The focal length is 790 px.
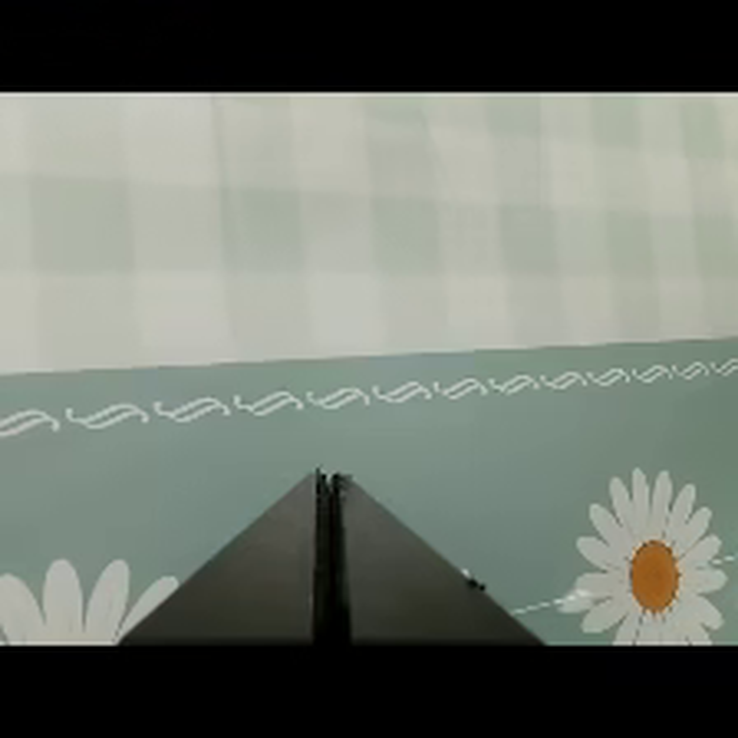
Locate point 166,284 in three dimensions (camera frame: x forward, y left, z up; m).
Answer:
(0.330, 0.074, 0.040)

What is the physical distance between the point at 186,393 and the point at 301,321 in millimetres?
63

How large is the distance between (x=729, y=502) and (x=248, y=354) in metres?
0.317

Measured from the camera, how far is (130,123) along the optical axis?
0.330 meters

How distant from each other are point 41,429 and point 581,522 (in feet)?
0.906

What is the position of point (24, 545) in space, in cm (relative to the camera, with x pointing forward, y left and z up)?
(29.2, 11.8, -6.0)

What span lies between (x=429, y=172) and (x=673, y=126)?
0.194 meters

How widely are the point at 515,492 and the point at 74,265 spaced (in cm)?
23.8

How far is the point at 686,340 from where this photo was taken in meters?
0.477

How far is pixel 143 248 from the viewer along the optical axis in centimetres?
32.7

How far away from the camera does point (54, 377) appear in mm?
305

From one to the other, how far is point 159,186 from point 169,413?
0.096 meters

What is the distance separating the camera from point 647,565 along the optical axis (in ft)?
1.444

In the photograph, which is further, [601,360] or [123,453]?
[601,360]

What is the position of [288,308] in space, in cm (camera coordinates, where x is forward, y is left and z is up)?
(35.5, 2.5, 3.3)

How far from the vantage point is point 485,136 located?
42.1 centimetres

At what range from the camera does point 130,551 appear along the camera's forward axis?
1.017 feet

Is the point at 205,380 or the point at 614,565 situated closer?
the point at 205,380

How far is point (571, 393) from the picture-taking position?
0.429m

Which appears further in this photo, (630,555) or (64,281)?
(630,555)

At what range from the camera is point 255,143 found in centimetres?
35.6
